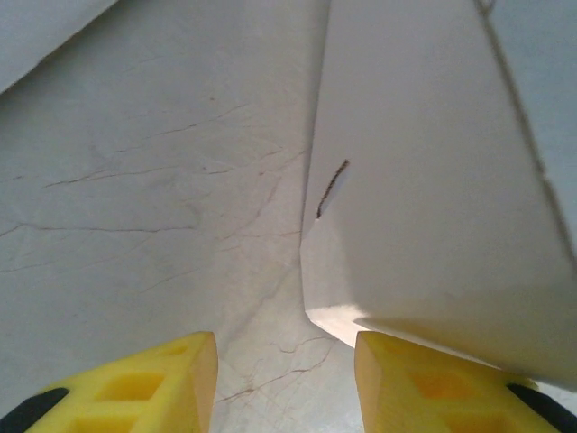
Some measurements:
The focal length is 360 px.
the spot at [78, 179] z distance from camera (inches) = 5.3
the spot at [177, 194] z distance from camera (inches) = 5.7
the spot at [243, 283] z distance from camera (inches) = 5.7
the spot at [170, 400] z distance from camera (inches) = 2.4
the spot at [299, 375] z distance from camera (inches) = 5.7
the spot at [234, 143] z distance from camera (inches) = 6.2
